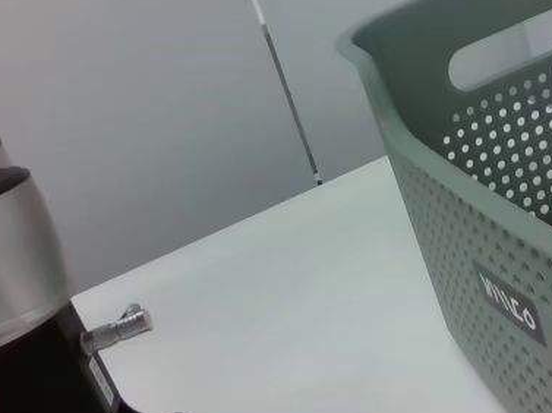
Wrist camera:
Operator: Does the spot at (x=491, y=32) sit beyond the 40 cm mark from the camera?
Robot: Yes.
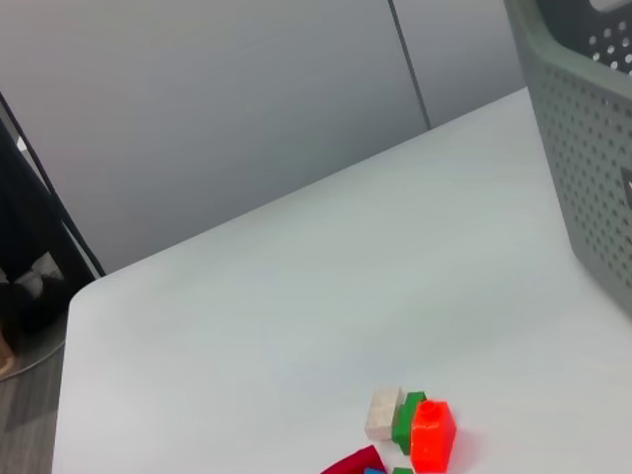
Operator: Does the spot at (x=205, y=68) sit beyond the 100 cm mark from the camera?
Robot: No.
